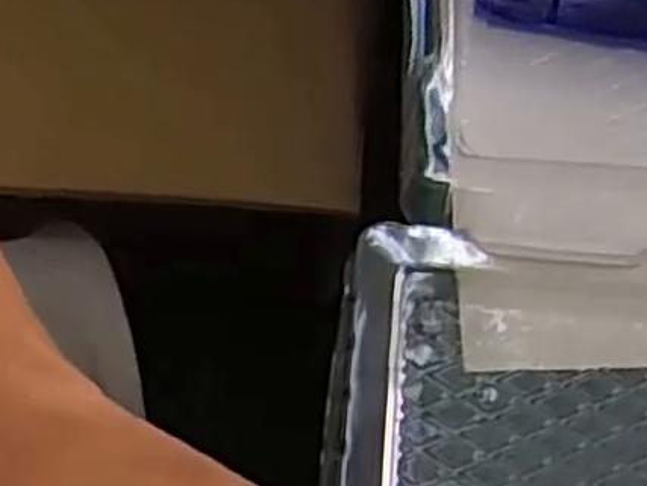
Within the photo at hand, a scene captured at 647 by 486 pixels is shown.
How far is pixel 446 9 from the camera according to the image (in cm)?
36.1

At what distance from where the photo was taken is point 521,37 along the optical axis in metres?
0.38

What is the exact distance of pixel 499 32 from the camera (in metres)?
0.38

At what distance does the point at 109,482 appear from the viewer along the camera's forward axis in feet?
0.67

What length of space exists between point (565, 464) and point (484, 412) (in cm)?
3.0

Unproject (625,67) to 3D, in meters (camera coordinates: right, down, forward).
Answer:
(0.111, -0.064, 0.372)

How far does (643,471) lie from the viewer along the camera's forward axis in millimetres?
321

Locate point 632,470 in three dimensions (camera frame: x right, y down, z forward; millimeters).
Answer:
(97, 71, 321)

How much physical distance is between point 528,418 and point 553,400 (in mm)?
11

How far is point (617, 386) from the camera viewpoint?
33.0 cm

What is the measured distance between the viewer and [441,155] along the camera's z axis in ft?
1.08

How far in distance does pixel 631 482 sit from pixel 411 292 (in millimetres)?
91

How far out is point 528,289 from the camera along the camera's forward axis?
33.5 centimetres

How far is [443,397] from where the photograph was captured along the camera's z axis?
32.5 centimetres

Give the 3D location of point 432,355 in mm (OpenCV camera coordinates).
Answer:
(35, 36, 330)
